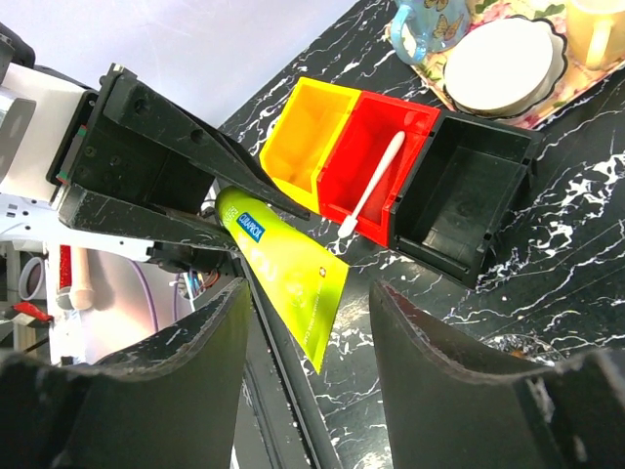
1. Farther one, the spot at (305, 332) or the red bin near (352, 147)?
It would be the red bin near (352, 147).
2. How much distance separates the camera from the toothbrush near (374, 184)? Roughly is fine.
Depth: 54 cm.
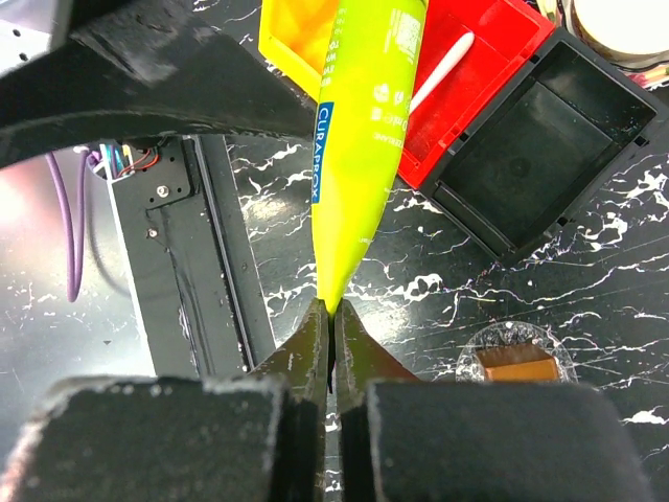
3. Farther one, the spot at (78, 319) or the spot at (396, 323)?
It would be the spot at (78, 319).
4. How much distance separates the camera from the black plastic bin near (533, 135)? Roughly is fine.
Depth: 42 cm.
